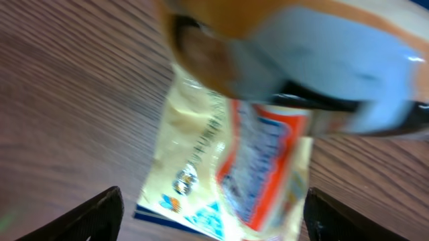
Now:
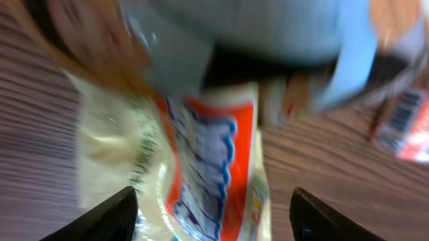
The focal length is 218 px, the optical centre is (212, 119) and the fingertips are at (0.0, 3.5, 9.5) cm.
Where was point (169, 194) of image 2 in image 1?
[221, 167]
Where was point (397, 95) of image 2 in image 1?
out of view
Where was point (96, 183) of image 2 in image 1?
[170, 143]
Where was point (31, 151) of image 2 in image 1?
[132, 108]
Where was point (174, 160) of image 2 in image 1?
[232, 142]
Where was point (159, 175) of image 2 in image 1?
[216, 150]
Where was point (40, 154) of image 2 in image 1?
[137, 112]
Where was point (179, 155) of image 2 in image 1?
[238, 140]
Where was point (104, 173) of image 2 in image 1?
[177, 137]
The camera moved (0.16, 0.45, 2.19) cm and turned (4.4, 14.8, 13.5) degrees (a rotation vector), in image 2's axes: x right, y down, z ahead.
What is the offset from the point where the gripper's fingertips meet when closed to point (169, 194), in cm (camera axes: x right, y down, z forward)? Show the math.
Same point in image 1: (221, 167)
Lens distortion: small
Without the rotation = (221, 167) rotated by (-4.4, -14.8, -13.5) degrees = (178, 189)
Disparity in x = 178 - 169 = 9 px, too small to triangulate
Depth ≈ 10.9 cm
Right of the camera = (x - centre x) × depth / focal length = (169 - 212) × 10.9 / 218 = -2.1 cm
Down from the camera = (y - centre y) × depth / focal length = (194 - 119) × 10.9 / 218 = 3.8 cm
Offset = (right, down, depth) - fingertips = (-2.1, 3.8, 10.9) - (0.0, 3.5, 9.5) = (-2.1, 0.3, 1.4) cm
If I closed now, would that point be between the fingertips? maybe
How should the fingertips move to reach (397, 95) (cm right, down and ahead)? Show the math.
Same point in image 1: out of view, so can't triangulate
Depth ≈ 14.5 cm
Right of the camera ≈ 12.5 cm
Down from the camera ≈ -1.6 cm
Offset = (right, down, depth) - fingertips = (12.5, -1.6, 14.5) - (0.0, 3.5, 9.5) = (12.5, -5.1, 5.0) cm
If I closed now, would that point be between the fingertips? no
